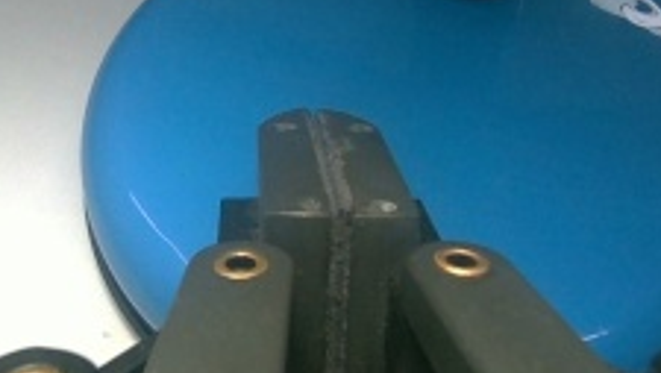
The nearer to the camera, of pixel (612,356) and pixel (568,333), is pixel (568,333).
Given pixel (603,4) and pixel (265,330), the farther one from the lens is pixel (603,4).
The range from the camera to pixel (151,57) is 14cm.
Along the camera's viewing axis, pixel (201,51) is 14cm out.
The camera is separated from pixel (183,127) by 12cm.
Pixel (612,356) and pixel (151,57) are 10cm apart.
